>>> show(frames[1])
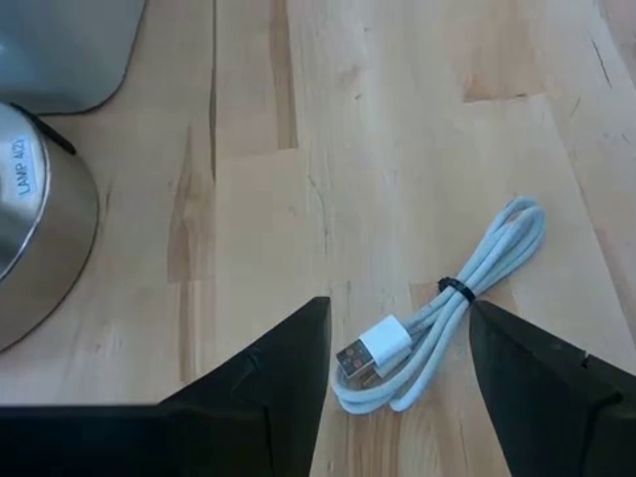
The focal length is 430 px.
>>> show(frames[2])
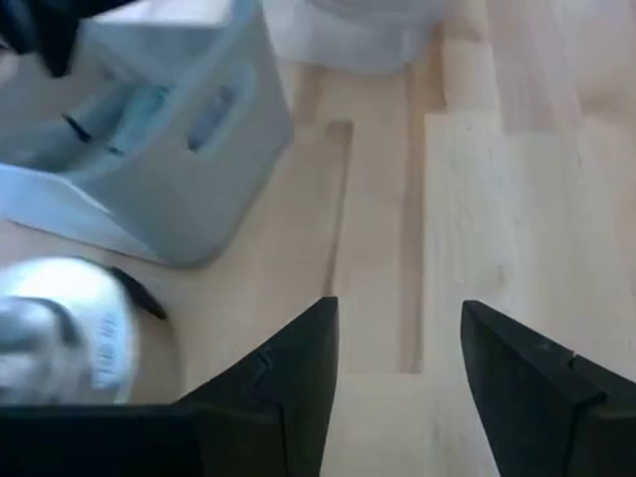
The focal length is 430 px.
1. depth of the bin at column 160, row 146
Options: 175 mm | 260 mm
175 mm
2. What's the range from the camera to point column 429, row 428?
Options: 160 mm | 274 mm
160 mm
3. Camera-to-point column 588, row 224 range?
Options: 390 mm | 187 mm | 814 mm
187 mm
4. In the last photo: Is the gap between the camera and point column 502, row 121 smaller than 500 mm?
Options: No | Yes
Yes
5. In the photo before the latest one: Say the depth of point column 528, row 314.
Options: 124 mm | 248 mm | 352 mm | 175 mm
175 mm
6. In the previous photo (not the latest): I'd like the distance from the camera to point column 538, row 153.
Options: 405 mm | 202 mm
202 mm
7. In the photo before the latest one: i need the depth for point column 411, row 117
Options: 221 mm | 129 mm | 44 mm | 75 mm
221 mm
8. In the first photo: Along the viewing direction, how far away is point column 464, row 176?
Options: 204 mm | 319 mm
204 mm
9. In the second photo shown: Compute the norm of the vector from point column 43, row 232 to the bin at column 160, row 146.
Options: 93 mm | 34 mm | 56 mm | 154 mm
154 mm
